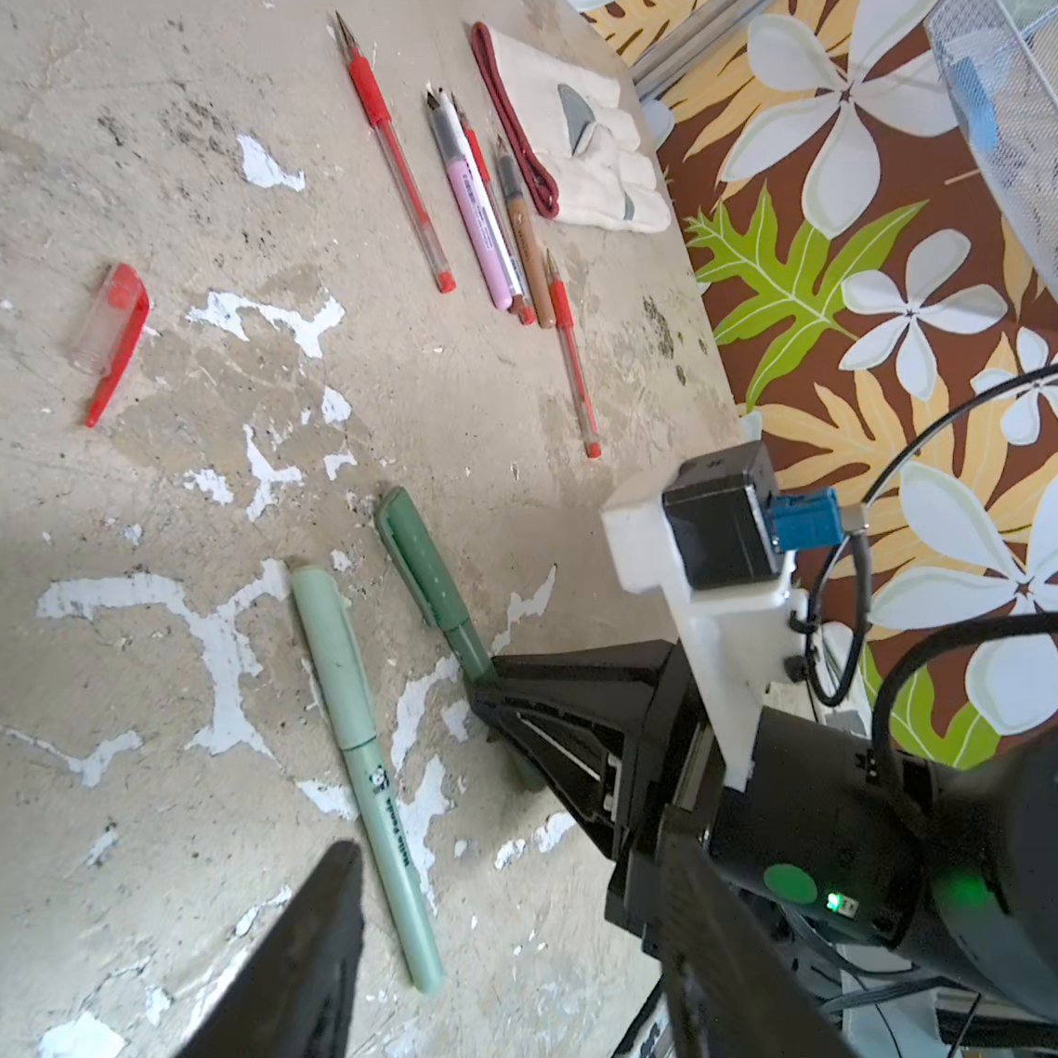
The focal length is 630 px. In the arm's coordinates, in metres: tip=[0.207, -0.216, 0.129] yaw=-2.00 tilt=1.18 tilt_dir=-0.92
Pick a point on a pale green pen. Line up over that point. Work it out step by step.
Pale green pen: at (316, 591)
Going straight down, the gripper lands at: (166, 887)
Offset right in the image ~ 0.023 m
Offset up in the image ~ 0.081 m
Image right, in the arm's axes = (cos(yaw), sin(yaw)) = (cos(-2.00), sin(-2.00)) = (-0.416, -0.909)
Image up, in the arm's axes = (-sin(yaw), cos(yaw)) = (0.909, -0.416)
Move = offset right * image right + offset up * image up = 0.023 * (-0.416, -0.909) + 0.081 * (0.909, -0.416) = (0.064, -0.055) m
Goal = tip + move = (0.207, -0.216) + (0.064, -0.055) = (0.271, -0.271) m
Length of the move = sqrt(0.064**2 + (-0.055)**2) = 0.084 m
Lined up to begin with (within 0.02 m)? 0.084 >= 0.02, so no
